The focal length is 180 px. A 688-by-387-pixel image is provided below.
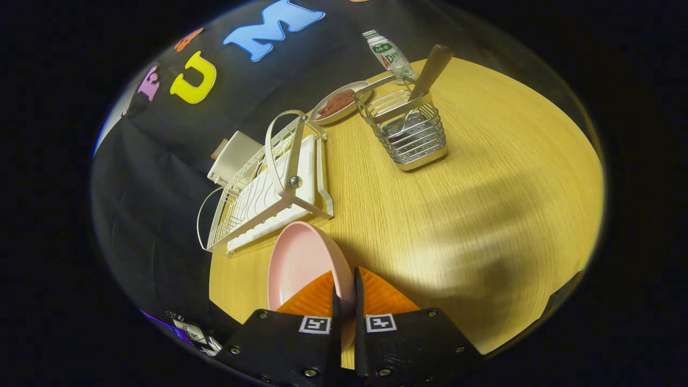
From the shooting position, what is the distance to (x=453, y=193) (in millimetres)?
151

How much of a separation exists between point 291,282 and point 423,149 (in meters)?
0.25

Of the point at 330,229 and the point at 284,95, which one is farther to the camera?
the point at 284,95

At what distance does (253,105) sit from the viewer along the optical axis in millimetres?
541

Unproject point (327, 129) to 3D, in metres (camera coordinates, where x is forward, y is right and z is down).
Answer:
(0.418, -0.055, -0.208)

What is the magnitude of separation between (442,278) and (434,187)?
10.3 centimetres

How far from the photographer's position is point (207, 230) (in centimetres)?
77.1

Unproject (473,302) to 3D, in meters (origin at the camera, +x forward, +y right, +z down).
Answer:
(0.086, 0.096, 0.090)

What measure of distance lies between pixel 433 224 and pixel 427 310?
100mm

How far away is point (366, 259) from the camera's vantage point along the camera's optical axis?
0.17 meters

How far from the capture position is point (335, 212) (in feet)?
0.79

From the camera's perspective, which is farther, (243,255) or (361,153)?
(243,255)

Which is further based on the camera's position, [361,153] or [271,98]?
[271,98]

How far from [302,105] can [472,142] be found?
0.64 m

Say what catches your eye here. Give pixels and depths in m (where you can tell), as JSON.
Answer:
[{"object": "bench", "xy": [484, 187], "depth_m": 0.132}, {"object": "dish rack", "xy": [268, 187], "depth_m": 0.405}, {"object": "basket", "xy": [411, 134]}, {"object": "pink plate", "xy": [300, 263], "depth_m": 0.208}]

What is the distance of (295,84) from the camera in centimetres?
49.5

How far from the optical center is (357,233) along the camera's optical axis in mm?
198

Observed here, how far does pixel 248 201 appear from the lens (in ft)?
1.45
